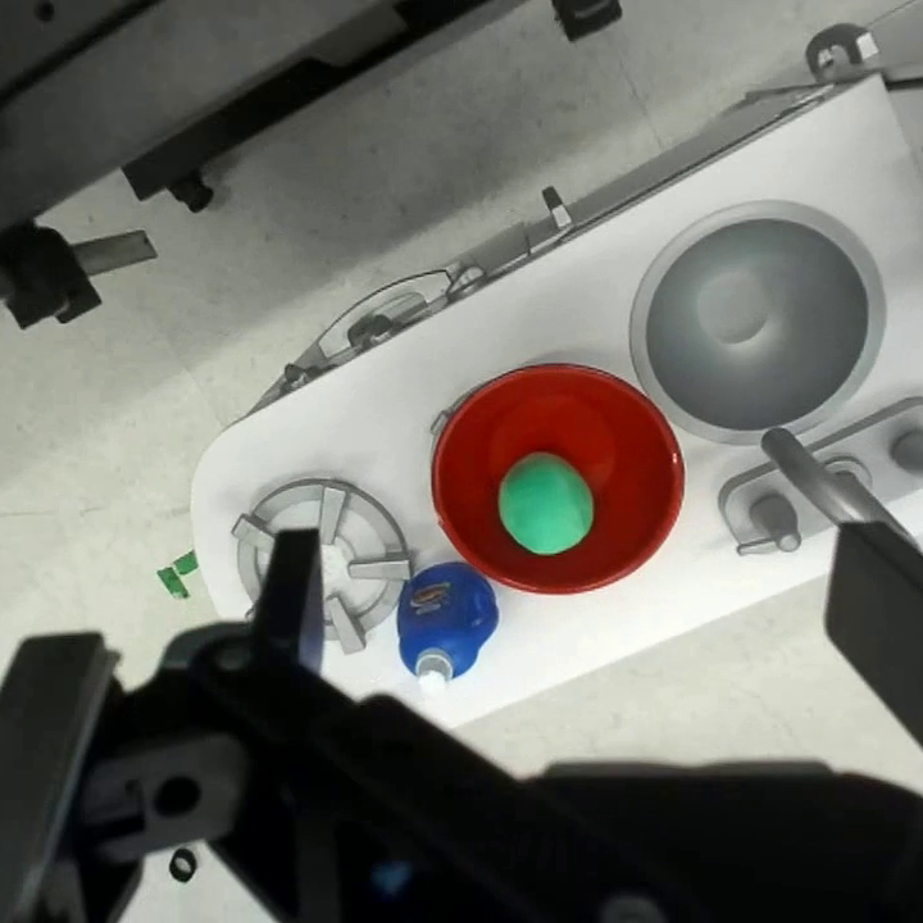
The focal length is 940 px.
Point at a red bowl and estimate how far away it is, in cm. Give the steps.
Pixel: (563, 412)
Edge pixels: (432, 478), (683, 478)
Apparent size = 683 - 432 = 251 px
Real size ≈ 16.5 cm
Depth = focal length × real size / apparent size = 940 × 16.5 / 251 = 61.8 cm
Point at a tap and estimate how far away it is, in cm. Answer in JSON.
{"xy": [842, 498], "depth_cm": 55.9}
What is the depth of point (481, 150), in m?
1.08
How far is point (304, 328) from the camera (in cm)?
117.2
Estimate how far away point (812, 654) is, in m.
1.22
